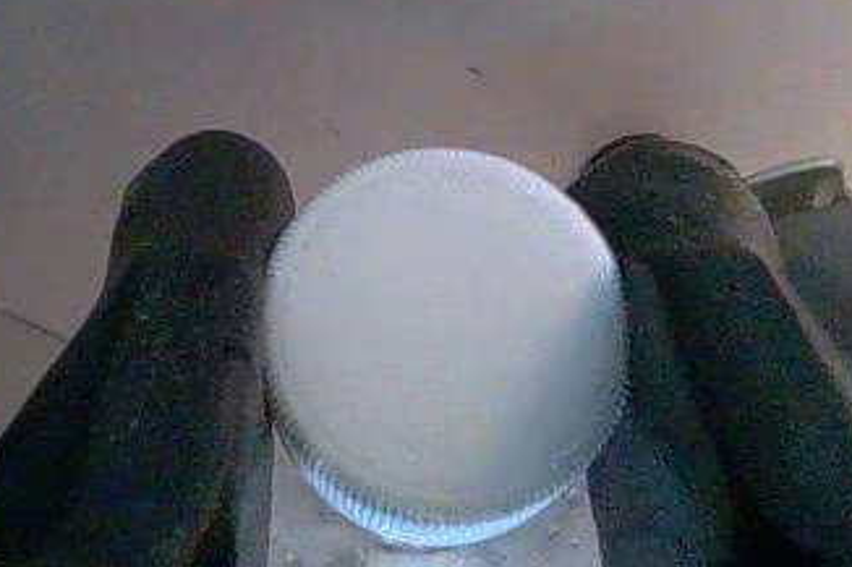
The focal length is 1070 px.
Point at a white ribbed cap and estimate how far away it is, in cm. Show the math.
Pixel: (448, 296)
Edges: (270, 347), (623, 347)
Span in the image = 623 − 270 = 353 px
Physical span ≈ 2.6 cm
Depth = focal length × physical span / span in the image = 1070 × 2.6 / 353 = 7.9 cm
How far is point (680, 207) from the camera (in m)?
0.09
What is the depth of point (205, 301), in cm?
7.4
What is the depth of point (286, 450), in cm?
8.0
